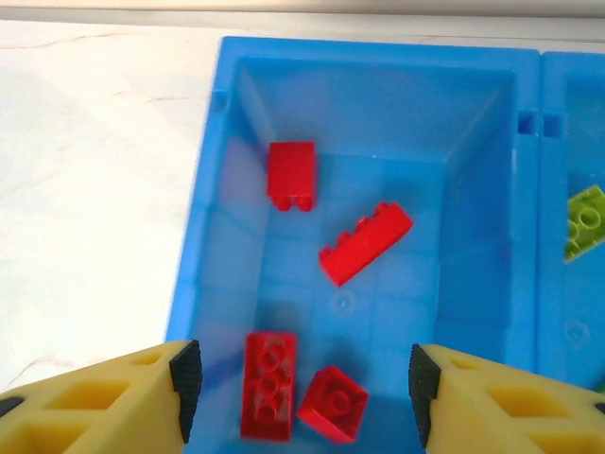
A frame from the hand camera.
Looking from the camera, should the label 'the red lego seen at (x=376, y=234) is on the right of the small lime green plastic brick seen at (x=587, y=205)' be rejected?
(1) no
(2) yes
2
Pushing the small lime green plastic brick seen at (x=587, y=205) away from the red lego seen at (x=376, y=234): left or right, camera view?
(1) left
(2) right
2
